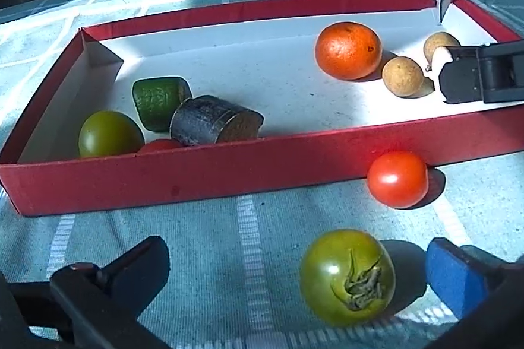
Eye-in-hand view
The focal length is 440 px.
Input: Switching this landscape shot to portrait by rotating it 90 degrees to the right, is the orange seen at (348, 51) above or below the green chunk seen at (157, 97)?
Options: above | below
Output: below
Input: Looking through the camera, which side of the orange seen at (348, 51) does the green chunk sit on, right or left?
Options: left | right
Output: left
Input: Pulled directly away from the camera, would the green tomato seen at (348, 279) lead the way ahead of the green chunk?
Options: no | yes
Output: no
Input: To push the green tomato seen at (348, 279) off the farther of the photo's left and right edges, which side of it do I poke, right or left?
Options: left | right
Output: right
